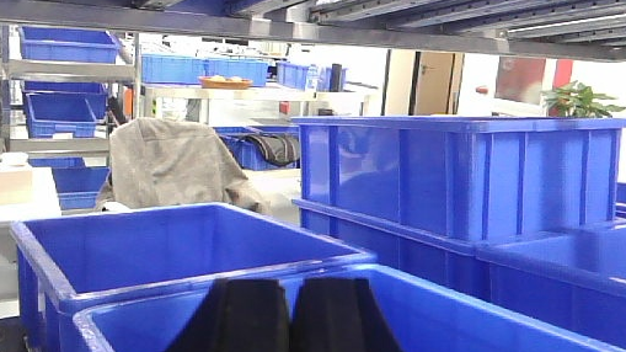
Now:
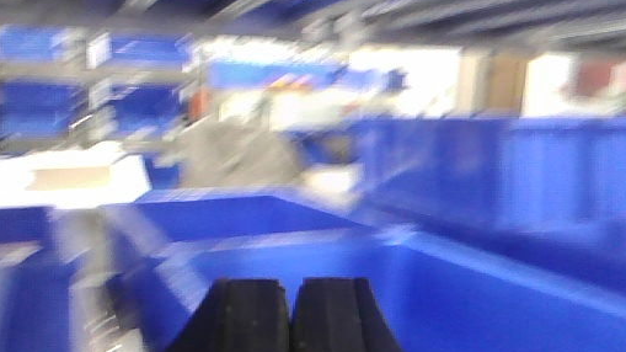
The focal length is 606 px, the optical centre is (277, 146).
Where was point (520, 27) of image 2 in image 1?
[477, 21]
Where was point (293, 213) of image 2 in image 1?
[238, 226]
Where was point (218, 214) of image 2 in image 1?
[153, 229]
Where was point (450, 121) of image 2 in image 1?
[412, 123]
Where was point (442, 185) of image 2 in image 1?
[403, 193]
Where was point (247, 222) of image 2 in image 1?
[187, 236]
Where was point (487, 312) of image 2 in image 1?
[474, 351]
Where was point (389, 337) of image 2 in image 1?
on the gripper
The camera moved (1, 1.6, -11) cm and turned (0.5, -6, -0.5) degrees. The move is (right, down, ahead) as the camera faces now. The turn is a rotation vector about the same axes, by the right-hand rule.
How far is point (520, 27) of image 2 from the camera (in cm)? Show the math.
Match in image 1: (477, 21)
Lens distortion: small
Corrected for the turn = (477, 21) rotated by (-0.5, 6, 0.5) degrees = (551, 24)
Parallax in x = 551 - 520 = 31 px
Pixels from centre = 551 - 277 = 274 px
Depth = (focal length × move right - pixels from centre × move ahead) / parallax = (606 × 1 - 274 × (-11)) / 31 = (606 - (-3014)) / 31 = 3620 / 31 = 116.8 cm
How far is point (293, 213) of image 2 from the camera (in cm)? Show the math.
Match in image 1: (238, 226)
Lens distortion: small
Corrected for the turn = (238, 226) rotated by (-0.5, 6, 0.5) degrees = (301, 231)
Parallax in y = 231 - 213 = 18 px
Pixels from centre = 231 - 146 = 85 px
Depth = (focal length × move down - pixels from centre × move ahead) / parallax = (606 × 1.6 - 85 × (-11)) / 18 = (969.6 - (-935)) / 18 = 1904.6 / 18 = 105.8 cm
